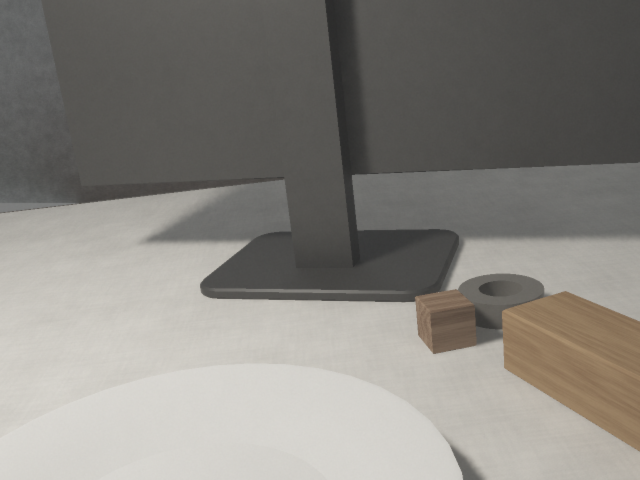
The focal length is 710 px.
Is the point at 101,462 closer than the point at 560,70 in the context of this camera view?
Yes

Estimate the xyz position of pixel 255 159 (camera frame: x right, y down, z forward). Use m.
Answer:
(-0.060, -0.075, 0.662)

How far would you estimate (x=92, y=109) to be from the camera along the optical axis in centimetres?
69.9

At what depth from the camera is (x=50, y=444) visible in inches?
15.52

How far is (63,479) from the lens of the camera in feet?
1.235

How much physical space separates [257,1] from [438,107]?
0.598 feet

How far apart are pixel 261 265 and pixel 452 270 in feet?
0.586

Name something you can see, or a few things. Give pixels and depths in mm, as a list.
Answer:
- monitor (342,113): 611 mm
- cube (446,321): 476 mm

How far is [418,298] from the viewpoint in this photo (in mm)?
496

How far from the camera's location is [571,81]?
556 millimetres

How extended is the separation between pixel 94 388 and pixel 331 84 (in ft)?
0.992

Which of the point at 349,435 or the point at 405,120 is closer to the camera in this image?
the point at 349,435

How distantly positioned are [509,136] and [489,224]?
17.9 cm

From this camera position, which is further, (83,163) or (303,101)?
(83,163)

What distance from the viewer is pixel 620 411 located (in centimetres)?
36.0

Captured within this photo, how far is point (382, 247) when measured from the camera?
683 millimetres

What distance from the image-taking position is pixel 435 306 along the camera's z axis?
480 mm

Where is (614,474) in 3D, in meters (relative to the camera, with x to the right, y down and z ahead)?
(0.142, 0.113, 0.342)
